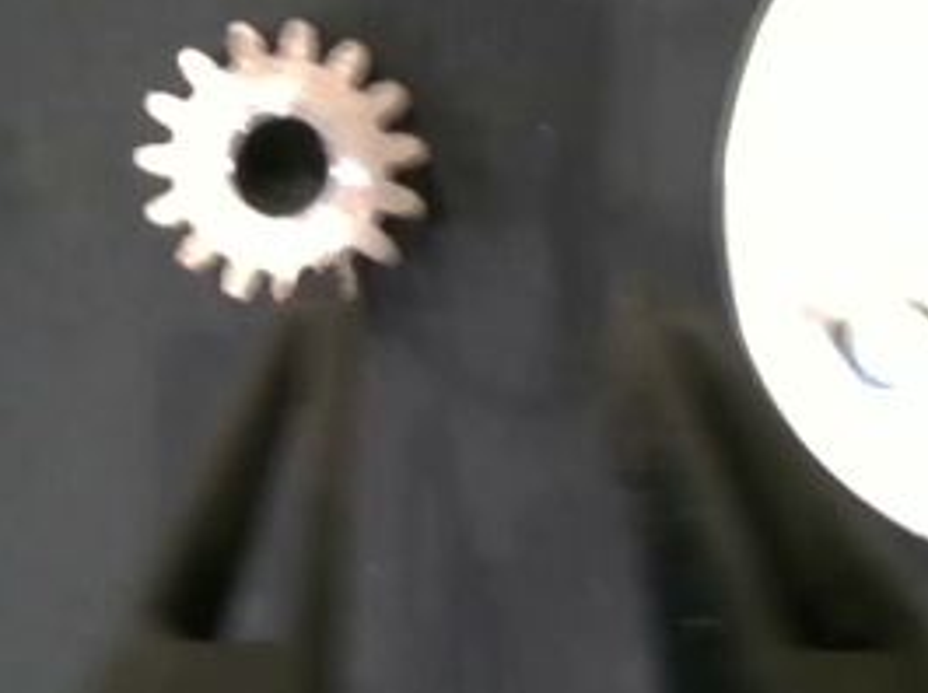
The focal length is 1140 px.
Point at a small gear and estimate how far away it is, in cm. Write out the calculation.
Position in the image: (281, 159)
Opposite edges: (237, 24), (315, 268)
Span in the image = √((315 − 237)² + (268 − 24)²) = 256 px
True span ≈ 3.9 cm
Depth = focal length × true span / span in the image = 1140 × 3.9 / 256 = 17.4 cm
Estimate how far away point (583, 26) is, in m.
0.19
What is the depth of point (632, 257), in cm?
19.8
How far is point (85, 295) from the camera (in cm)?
20.1
